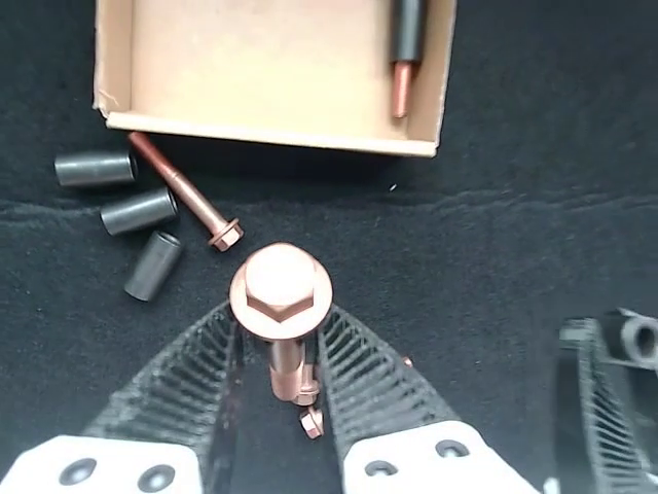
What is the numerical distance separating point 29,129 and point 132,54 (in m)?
0.063

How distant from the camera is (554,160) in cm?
25.9

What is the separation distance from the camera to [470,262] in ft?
0.865

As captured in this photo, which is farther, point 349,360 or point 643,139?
point 643,139

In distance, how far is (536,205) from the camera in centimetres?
26.2

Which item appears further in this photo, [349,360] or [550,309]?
[550,309]

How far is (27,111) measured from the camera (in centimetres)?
22.6

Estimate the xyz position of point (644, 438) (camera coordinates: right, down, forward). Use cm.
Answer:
(10.0, 6.1, 14.3)

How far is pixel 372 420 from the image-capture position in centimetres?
8.6

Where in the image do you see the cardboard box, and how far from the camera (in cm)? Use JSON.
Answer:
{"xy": [258, 62], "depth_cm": 23.0}

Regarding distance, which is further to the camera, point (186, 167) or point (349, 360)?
point (186, 167)

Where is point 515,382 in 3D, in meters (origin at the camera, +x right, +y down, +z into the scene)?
(0.118, 0.086, 0.283)

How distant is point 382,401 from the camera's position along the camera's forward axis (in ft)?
0.295

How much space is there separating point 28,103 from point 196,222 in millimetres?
97

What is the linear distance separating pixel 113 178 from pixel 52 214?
0.038m

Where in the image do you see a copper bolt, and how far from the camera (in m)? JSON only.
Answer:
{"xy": [280, 289], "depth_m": 0.099}

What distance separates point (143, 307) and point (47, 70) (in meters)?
0.125

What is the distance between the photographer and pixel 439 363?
274 mm

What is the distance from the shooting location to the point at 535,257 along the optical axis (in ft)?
0.880
